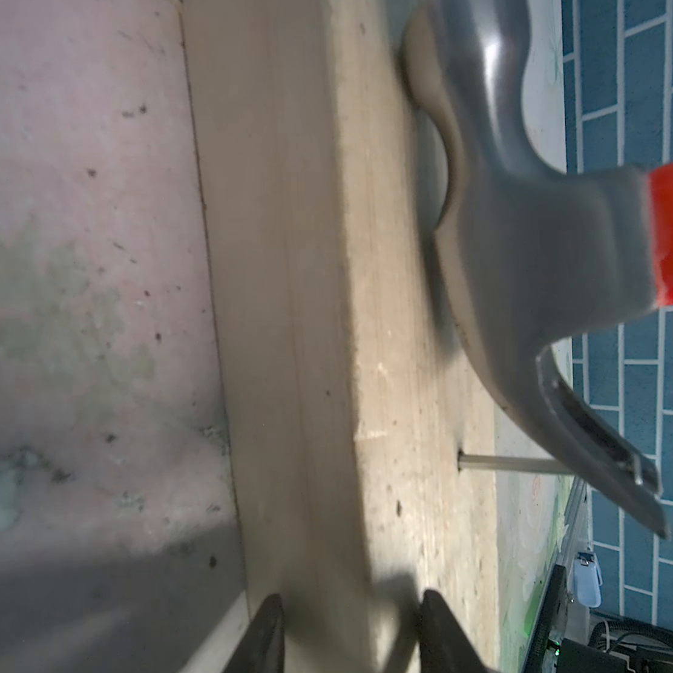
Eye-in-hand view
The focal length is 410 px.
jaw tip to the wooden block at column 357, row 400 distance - 50 millimeters
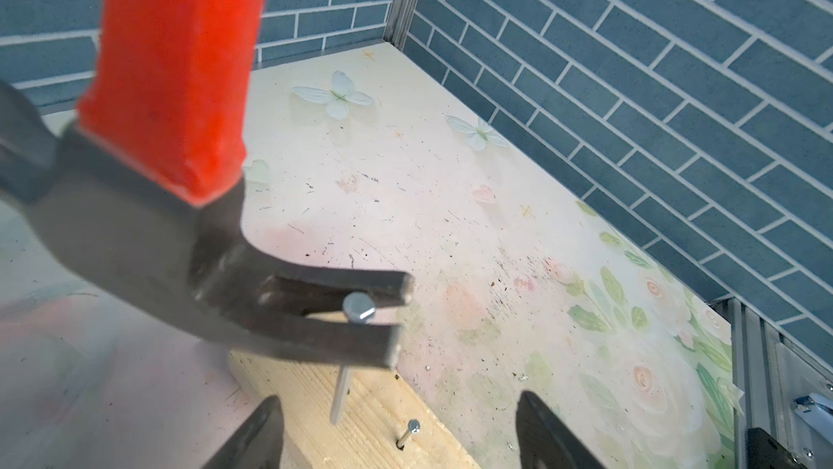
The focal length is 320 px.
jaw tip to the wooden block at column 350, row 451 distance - 143 millimeters
